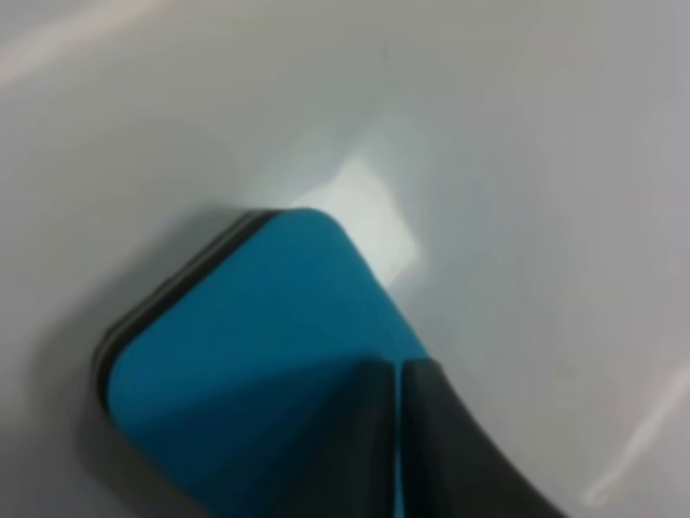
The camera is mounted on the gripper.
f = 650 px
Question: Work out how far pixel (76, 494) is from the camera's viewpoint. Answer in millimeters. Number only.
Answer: 129

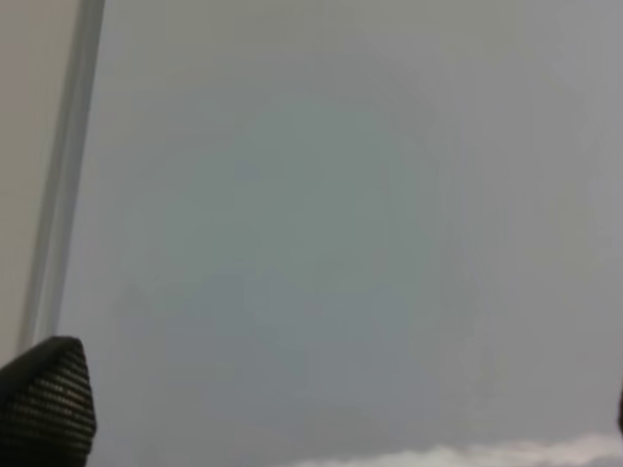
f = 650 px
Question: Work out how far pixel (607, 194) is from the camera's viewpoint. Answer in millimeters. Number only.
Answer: 428

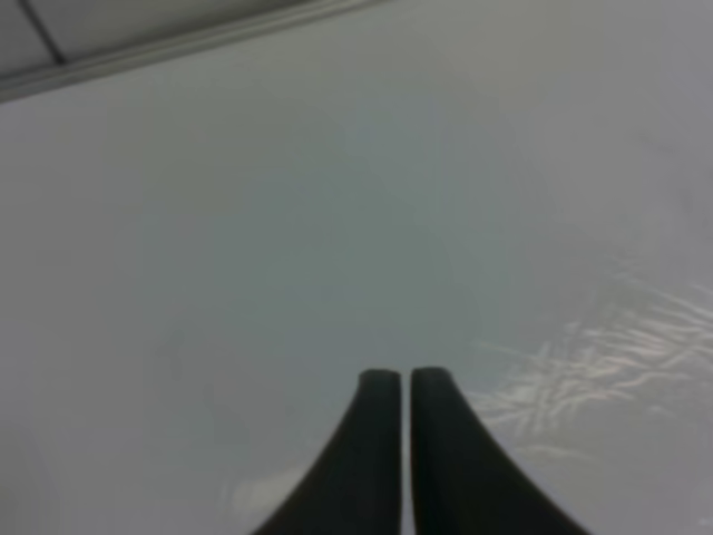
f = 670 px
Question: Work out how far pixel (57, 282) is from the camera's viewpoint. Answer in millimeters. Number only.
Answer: 448

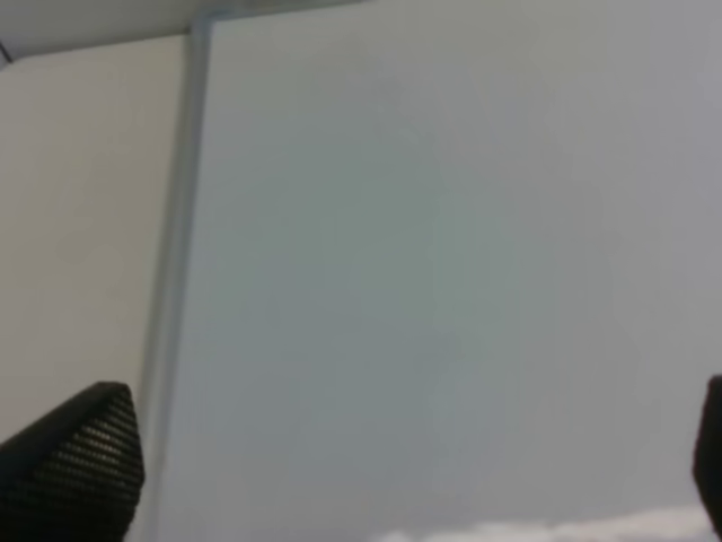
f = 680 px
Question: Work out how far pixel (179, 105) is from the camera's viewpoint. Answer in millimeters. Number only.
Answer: 545

